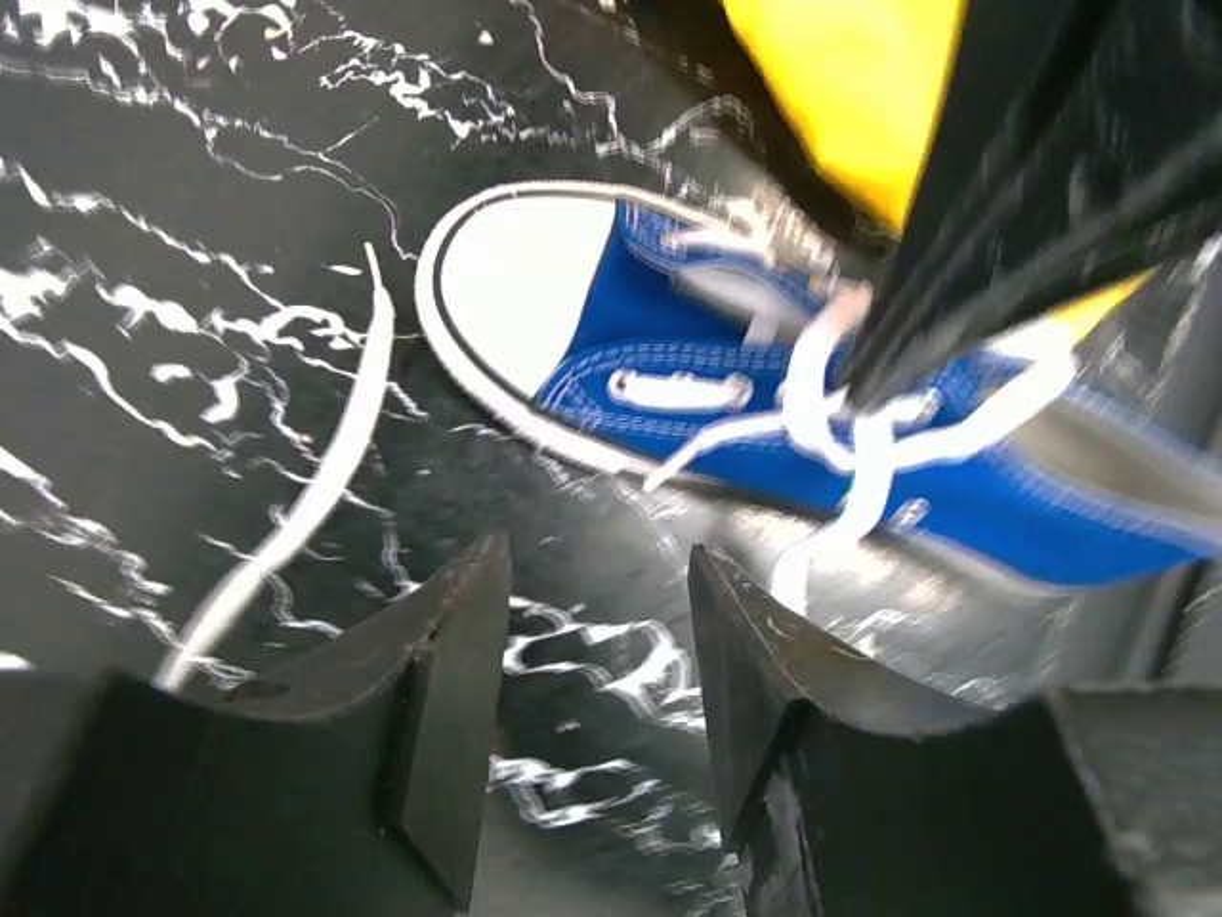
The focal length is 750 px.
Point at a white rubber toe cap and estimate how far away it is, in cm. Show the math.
Pixel: (520, 262)
Endpoints: (483, 362), (542, 196)
Size in the image = √((542 - 483)² + (362 - 196)²) = 176 px
Actual size ≈ 5.6 cm
Distance from the camera = focal length × actual size / size in the image = 750 × 5.6 / 176 = 23.9 cm
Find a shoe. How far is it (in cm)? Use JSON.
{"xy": [634, 333], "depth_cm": 22.3}
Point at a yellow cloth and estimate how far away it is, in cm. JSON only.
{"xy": [854, 71], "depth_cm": 26.0}
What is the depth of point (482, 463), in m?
0.260
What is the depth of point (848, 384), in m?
0.178
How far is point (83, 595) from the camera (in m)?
0.246
